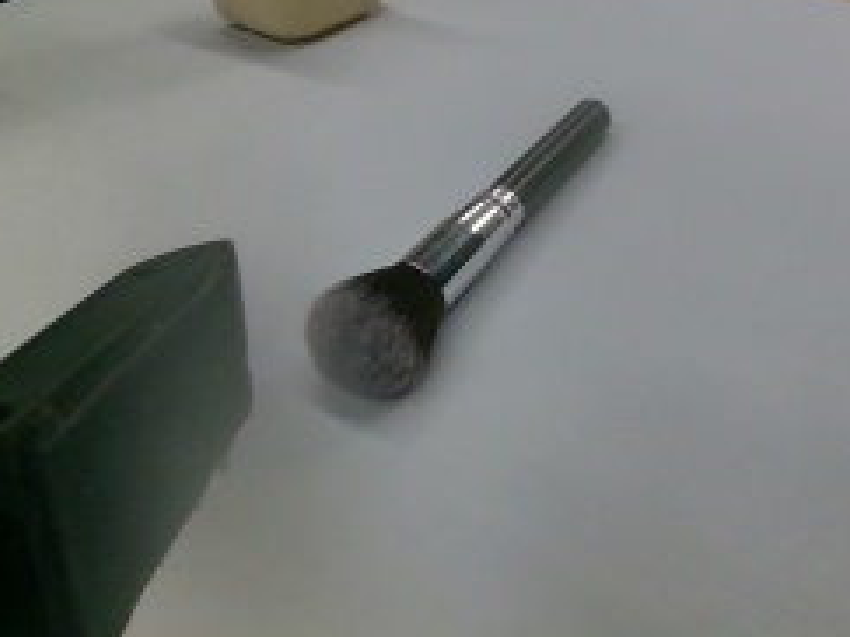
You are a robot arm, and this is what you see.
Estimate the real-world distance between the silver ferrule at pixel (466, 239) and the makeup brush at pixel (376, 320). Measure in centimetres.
4.9 cm
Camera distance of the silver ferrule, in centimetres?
24.0 cm
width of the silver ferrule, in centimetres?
1.8 cm
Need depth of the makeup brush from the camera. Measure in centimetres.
20.1 cm
